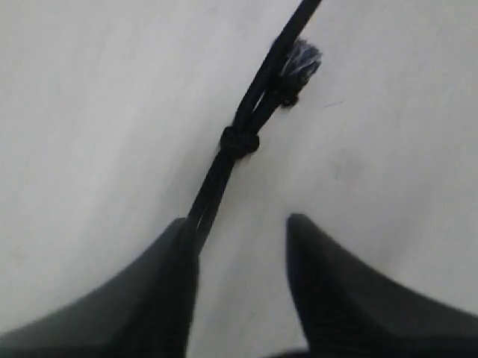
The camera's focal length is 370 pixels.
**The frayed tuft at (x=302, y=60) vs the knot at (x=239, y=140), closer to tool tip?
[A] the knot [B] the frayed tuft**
[A] the knot

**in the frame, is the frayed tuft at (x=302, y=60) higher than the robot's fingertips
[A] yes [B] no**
[A] yes

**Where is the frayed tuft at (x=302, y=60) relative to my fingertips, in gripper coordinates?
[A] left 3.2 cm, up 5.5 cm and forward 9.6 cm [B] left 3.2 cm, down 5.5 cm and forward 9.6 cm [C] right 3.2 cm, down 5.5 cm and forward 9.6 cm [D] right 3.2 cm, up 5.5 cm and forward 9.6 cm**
[D] right 3.2 cm, up 5.5 cm and forward 9.6 cm

